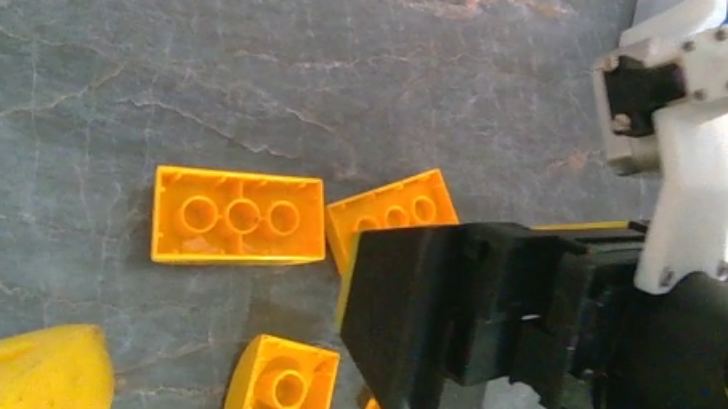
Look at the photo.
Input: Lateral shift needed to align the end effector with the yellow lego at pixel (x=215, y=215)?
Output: Left by 2.8 in.
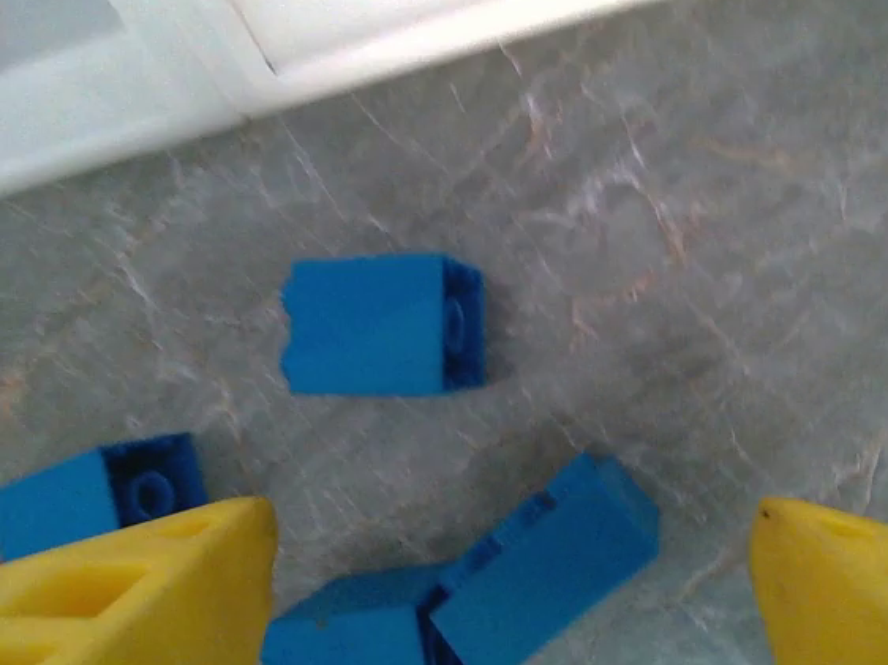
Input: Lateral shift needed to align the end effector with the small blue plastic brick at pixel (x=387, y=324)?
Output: Left by 1.1 in.
